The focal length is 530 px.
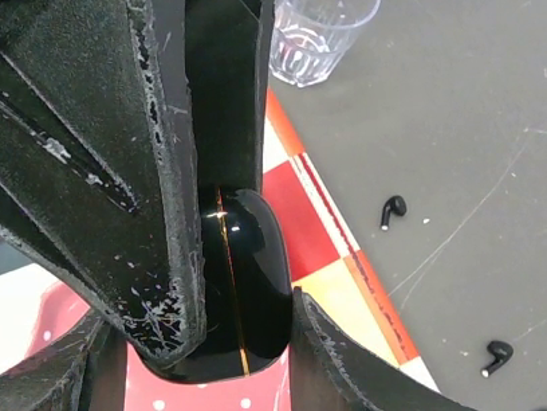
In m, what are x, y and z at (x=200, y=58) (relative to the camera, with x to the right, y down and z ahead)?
(-0.020, -0.039, 0.142)

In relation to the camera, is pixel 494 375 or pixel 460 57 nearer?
pixel 494 375

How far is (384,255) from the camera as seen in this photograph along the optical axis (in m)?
0.44

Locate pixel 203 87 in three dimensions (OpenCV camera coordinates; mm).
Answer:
(-19, -32, 144)

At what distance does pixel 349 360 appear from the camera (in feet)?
0.31

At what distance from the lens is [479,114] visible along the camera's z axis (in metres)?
0.52

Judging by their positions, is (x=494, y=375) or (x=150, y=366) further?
(x=494, y=375)

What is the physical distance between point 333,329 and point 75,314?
292 millimetres

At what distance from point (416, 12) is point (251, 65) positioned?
18.35 inches

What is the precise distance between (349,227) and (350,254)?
0.109ft

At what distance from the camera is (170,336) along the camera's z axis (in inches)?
4.19

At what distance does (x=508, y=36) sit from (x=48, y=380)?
23.64 inches

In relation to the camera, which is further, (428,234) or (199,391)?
(428,234)

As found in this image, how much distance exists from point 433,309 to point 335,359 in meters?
0.36

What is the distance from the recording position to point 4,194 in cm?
10.1

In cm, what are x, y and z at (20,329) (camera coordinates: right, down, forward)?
(-17.8, 8.7, 35.1)

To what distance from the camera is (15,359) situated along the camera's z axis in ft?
1.12

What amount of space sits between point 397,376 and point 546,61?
57.5 centimetres

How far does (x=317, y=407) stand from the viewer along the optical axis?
0.10 metres

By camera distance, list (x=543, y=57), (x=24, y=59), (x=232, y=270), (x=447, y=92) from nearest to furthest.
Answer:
(x=24, y=59) → (x=232, y=270) → (x=447, y=92) → (x=543, y=57)

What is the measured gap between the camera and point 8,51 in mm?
94

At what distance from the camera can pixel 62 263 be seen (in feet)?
0.34

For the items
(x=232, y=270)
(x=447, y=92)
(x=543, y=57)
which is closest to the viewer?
(x=232, y=270)
